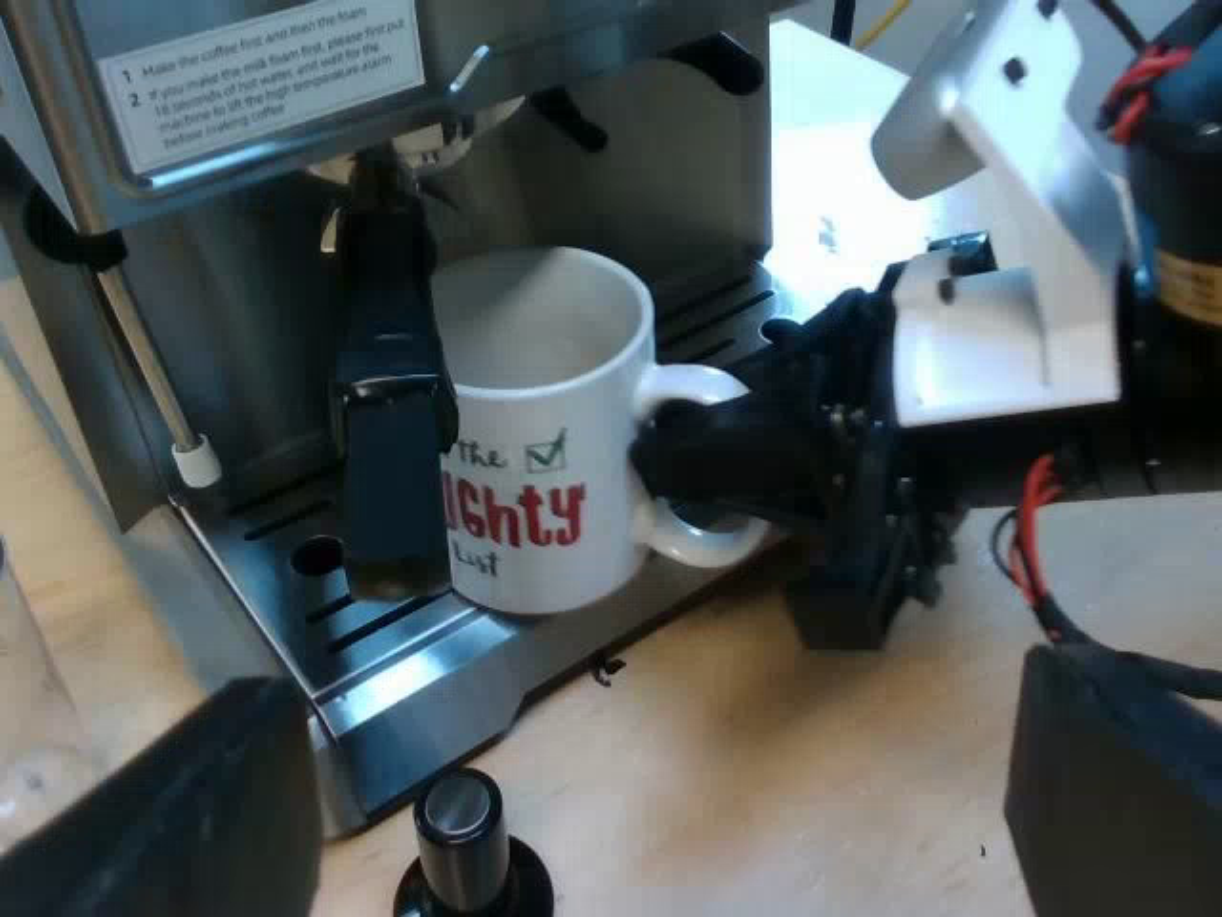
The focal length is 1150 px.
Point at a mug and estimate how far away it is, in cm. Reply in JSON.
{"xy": [554, 520], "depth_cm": 35.5}
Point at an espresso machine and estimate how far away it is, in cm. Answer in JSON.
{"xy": [243, 180], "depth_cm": 25.5}
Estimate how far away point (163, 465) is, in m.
0.412
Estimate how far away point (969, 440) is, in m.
0.284
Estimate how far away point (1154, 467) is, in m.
0.272
